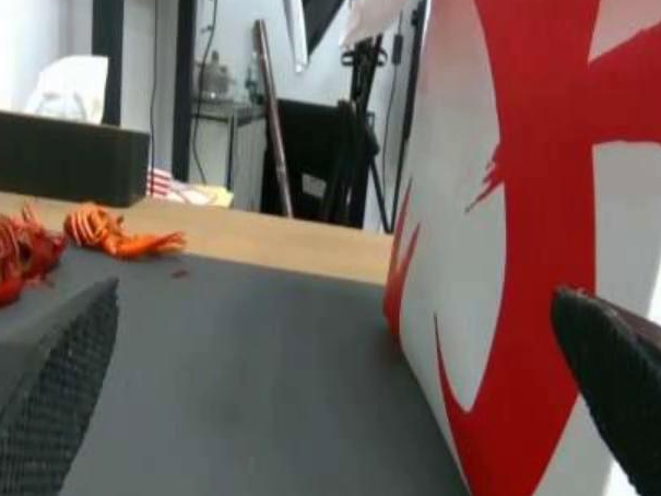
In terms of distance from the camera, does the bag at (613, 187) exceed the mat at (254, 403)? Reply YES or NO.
NO.
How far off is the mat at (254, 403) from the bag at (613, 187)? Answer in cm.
Looks like 20.8 centimeters.
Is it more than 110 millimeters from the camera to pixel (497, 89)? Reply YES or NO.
YES.
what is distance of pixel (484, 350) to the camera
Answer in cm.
The depth is 23.1 centimeters.
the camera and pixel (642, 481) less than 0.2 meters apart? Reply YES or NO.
YES.
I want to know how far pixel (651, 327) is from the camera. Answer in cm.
Pixel (651, 327) sits about 10.2 centimeters away.
